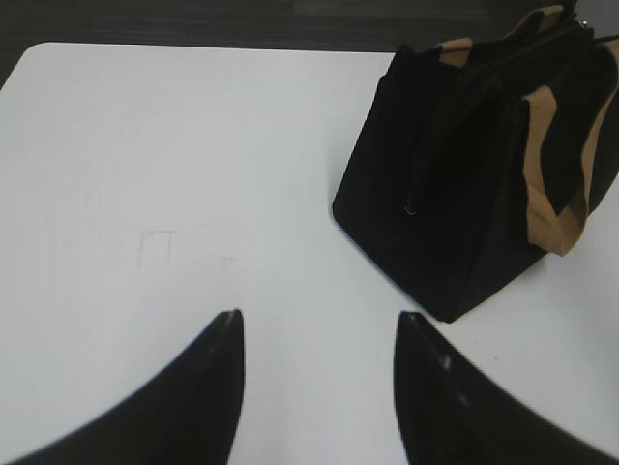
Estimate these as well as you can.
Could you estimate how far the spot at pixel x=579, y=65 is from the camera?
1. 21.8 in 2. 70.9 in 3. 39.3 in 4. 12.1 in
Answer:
4
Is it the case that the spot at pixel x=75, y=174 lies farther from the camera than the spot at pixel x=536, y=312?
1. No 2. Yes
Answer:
2
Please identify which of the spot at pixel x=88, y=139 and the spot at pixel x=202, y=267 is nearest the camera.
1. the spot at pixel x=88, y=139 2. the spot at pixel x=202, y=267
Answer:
2
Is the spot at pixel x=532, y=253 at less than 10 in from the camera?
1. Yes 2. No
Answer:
2
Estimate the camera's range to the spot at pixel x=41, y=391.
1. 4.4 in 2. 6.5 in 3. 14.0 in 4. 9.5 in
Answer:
3
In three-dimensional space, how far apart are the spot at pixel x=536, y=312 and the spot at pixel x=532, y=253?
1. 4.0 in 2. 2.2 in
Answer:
2
